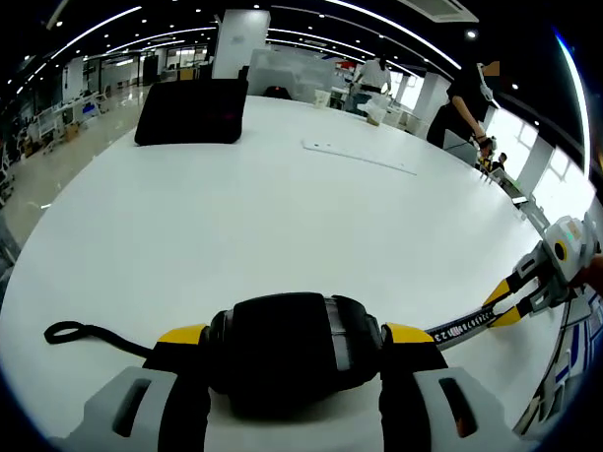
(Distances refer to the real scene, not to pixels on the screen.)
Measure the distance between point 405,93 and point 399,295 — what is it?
7.005m

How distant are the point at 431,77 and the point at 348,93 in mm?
4059

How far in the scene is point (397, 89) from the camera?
196.06 inches

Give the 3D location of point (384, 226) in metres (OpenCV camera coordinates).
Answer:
(0.116, 0.000, 0.274)

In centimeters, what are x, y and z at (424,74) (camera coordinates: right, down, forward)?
(371.9, -464.6, 422.4)

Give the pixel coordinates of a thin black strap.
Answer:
[76,334]

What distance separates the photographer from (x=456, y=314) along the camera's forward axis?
18.2cm

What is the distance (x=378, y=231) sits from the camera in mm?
261

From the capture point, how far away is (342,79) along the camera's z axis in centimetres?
368.1

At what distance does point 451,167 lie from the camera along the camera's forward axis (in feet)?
2.427

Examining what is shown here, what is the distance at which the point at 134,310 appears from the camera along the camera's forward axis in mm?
121

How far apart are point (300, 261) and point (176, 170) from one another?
0.235 meters

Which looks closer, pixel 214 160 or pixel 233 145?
pixel 214 160

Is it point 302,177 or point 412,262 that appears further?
point 302,177

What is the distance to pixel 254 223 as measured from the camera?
8.90 inches

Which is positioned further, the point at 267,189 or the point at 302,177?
the point at 302,177

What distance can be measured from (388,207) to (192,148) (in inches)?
14.27

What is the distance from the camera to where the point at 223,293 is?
159 millimetres
